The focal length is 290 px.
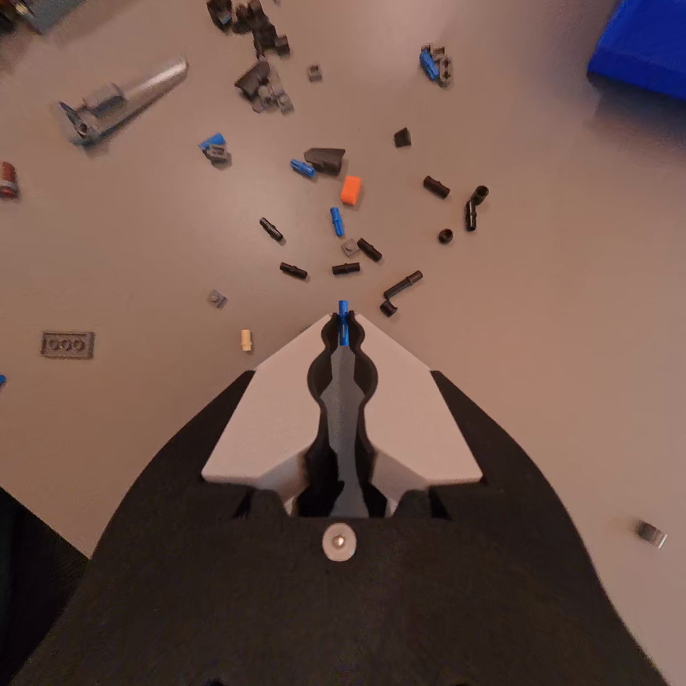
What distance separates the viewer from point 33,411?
179mm

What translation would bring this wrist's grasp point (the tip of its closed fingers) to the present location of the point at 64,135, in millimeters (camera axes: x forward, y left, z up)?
(39, 185, 123)

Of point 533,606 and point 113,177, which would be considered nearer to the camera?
point 533,606

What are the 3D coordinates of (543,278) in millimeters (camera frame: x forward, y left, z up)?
(161, -112, 36)

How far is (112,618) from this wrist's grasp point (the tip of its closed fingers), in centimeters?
12.8

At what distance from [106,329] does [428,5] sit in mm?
283

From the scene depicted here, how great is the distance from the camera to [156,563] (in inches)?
1.83

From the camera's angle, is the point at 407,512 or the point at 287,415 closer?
the point at 407,512

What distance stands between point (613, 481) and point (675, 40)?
20.7cm

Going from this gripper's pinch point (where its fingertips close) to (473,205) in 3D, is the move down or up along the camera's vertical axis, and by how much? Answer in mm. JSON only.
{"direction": "up", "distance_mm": 62}

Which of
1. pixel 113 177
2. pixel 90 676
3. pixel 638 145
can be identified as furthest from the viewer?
pixel 113 177

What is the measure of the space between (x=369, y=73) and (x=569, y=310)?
7.28 inches

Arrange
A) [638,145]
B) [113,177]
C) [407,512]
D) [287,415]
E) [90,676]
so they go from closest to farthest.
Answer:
[90,676] < [407,512] < [287,415] < [638,145] < [113,177]

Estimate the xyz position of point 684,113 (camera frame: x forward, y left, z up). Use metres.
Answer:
(0.161, -0.191, 0.128)

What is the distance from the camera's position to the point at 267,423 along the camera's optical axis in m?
0.076

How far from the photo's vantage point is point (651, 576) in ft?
0.475

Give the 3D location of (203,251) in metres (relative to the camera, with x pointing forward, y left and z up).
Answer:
(0.178, 0.086, 0.057)

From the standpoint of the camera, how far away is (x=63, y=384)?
178 mm

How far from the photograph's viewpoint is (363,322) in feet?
0.401

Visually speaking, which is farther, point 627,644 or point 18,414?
point 18,414

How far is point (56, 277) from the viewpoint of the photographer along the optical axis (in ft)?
0.604

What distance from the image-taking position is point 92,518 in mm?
170

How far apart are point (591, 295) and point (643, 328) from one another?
0.031 m

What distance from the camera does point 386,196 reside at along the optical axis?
0.564 ft

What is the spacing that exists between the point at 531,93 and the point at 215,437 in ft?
0.794

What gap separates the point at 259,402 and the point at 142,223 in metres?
0.172

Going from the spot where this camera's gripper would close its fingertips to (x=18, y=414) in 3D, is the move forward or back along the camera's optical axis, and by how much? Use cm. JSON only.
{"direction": "forward", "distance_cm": 2.7}
